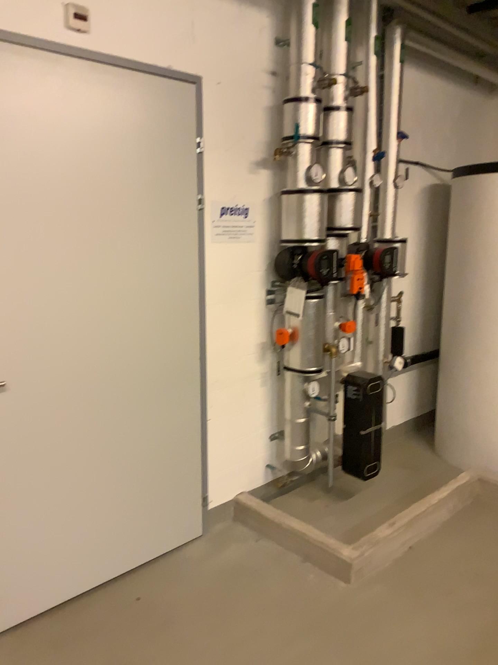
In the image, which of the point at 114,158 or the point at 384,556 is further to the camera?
the point at 384,556

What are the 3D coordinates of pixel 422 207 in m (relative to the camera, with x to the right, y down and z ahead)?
(1.29, -0.86, 4.06)

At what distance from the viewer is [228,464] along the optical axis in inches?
118

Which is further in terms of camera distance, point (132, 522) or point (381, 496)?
point (381, 496)

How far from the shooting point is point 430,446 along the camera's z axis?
13.3 ft

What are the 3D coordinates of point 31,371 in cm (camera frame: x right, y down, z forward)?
(-84, 18, 212)

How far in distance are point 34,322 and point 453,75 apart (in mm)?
3589

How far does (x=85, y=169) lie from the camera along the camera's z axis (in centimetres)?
217

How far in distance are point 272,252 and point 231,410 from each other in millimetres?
875

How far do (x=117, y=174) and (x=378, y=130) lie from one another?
1.78 meters

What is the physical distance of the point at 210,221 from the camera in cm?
268

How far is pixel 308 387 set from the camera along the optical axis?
9.74 ft

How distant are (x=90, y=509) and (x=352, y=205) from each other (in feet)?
6.49

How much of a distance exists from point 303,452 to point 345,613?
0.98 meters

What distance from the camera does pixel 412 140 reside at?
394 cm

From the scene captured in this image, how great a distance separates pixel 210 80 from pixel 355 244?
3.73ft

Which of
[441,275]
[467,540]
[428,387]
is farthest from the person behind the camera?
[428,387]

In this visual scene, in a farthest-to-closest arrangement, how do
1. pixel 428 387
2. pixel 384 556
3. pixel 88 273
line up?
1. pixel 428 387
2. pixel 384 556
3. pixel 88 273

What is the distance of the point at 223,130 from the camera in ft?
8.74

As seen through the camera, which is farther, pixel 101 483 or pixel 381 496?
pixel 381 496

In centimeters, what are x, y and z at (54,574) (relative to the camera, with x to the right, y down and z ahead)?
(-81, 104, 231)

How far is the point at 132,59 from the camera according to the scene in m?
2.23

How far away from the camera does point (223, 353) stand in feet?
9.31
